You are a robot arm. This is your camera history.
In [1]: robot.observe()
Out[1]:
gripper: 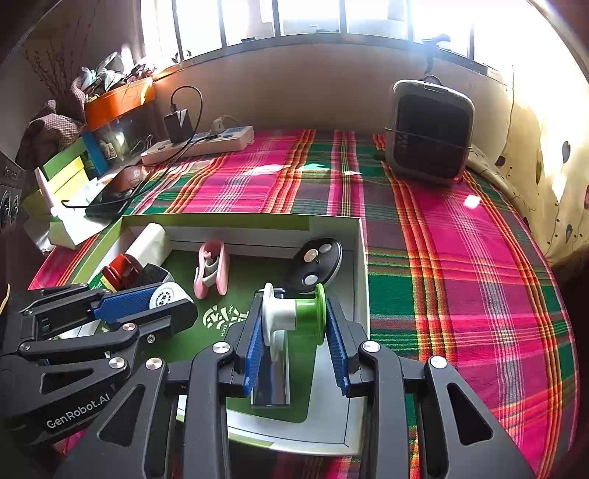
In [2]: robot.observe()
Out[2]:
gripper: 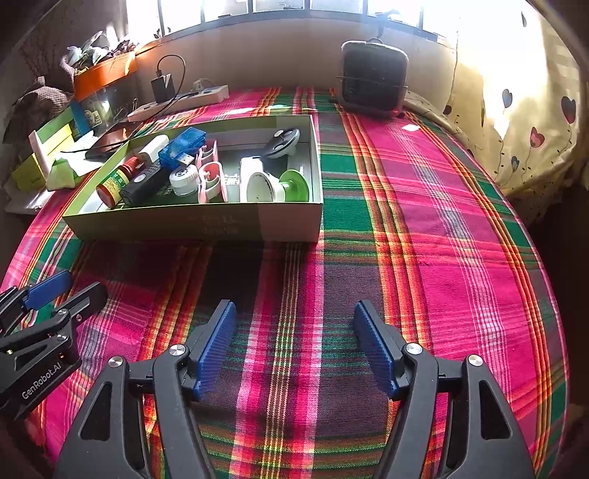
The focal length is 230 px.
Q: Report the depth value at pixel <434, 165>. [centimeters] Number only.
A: 22.7
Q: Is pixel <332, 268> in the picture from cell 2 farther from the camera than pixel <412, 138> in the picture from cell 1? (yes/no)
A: No
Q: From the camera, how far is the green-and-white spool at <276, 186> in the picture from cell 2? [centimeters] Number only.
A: 13.3
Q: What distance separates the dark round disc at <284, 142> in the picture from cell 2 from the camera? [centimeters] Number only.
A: 20.2
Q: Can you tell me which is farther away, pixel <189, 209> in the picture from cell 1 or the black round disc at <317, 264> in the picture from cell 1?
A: pixel <189, 209> in the picture from cell 1
